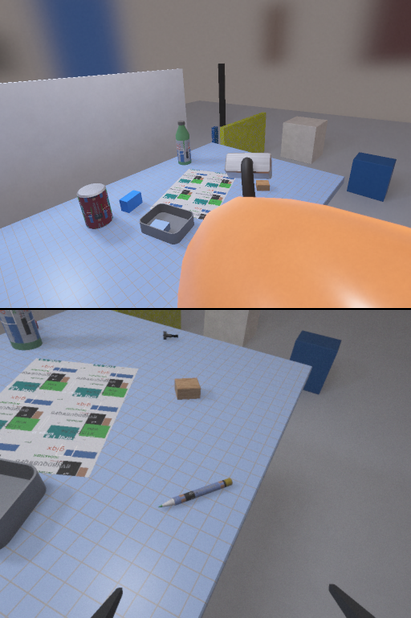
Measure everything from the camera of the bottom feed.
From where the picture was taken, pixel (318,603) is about 95 cm away.
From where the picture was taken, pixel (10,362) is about 55 cm away.
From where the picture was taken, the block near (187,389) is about 49 cm away.
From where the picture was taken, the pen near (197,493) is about 35 cm away.
